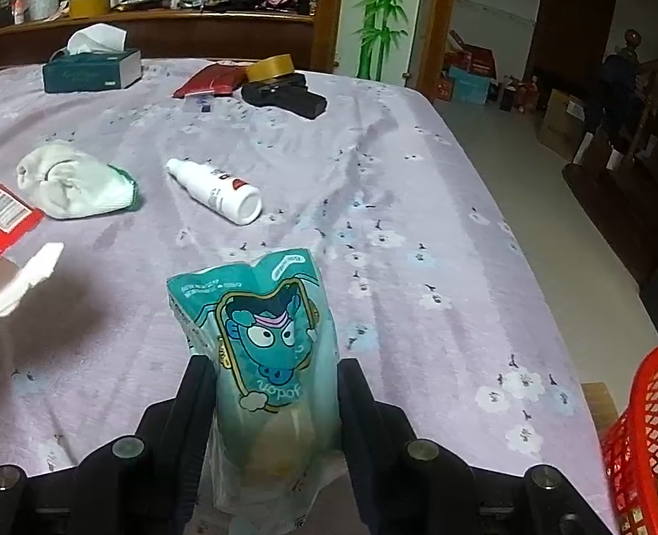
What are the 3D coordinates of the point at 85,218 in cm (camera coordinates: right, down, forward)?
(-18.5, -3.7, 28.2)

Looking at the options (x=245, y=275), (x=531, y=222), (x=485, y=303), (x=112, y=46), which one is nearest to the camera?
(x=245, y=275)

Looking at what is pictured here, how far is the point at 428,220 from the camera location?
0.342m

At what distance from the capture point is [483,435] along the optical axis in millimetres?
187

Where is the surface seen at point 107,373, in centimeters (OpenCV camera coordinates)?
(-11.0, 5.5, 18.6)

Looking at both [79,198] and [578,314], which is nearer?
[79,198]

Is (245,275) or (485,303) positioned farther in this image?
(485,303)

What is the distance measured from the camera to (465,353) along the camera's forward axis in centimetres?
23.0

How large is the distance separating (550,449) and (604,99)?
293.8cm

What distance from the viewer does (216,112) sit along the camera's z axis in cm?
48.5

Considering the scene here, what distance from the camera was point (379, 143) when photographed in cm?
46.2

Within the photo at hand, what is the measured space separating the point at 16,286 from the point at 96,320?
0.256 ft

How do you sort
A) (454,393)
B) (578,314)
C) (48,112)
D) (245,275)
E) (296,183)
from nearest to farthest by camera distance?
(245,275)
(454,393)
(296,183)
(48,112)
(578,314)

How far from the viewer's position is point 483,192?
0.409 m

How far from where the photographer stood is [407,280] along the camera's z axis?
27.8 cm

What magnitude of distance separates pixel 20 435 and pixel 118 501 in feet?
0.464

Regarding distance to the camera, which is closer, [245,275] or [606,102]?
[245,275]

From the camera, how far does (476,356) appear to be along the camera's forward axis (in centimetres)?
22.8

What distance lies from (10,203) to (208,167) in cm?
18.0

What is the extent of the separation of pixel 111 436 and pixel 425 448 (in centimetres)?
14.6

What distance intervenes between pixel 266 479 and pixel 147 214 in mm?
248

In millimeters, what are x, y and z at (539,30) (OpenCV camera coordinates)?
(2314, -2433, 3524)

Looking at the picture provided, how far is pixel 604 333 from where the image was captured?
1452 millimetres
